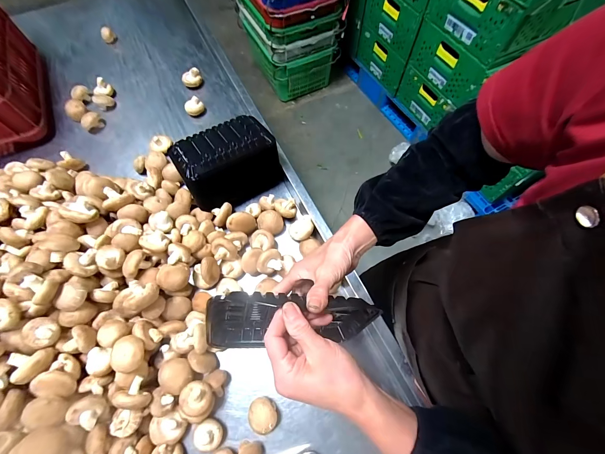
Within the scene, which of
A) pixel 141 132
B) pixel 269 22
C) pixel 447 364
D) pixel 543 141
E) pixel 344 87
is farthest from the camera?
pixel 344 87

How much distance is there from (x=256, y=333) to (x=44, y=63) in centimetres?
103.8

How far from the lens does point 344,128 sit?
1.654 m

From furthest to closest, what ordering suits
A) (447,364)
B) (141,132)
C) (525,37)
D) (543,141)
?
(525,37) > (141,132) > (447,364) > (543,141)

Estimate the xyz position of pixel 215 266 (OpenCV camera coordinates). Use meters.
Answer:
(-0.158, 0.072, 0.500)

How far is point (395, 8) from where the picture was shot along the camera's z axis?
50.90 inches

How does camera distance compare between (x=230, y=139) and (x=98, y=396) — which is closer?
(x=98, y=396)

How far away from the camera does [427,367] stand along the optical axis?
370 millimetres

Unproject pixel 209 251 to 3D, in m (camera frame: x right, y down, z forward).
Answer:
(-0.178, 0.046, 0.527)

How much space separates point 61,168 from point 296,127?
1.208m

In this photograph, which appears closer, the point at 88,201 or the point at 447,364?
the point at 447,364

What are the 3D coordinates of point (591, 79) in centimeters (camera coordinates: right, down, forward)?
(18.1, -9.3, 17.2)

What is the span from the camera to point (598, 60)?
0.168 m

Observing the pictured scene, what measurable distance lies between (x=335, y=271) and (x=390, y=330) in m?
0.240

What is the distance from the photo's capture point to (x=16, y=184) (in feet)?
1.816

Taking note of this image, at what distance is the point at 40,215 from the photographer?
1.589 feet

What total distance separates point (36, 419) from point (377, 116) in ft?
5.919

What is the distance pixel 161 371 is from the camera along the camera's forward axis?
1.427 feet

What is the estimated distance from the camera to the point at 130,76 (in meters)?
0.786

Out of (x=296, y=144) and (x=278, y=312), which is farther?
(x=296, y=144)

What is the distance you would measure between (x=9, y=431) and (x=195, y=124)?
25.68 inches

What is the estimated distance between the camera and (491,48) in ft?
3.426

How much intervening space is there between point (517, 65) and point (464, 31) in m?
1.149
